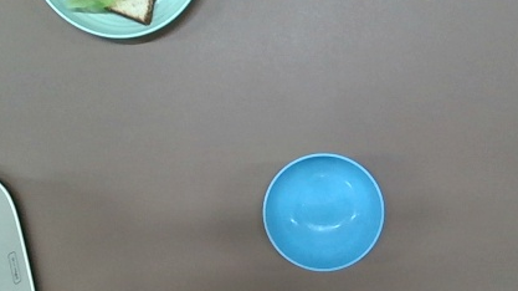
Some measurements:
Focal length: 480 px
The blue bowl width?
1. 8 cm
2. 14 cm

2

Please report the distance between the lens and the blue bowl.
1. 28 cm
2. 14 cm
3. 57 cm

3

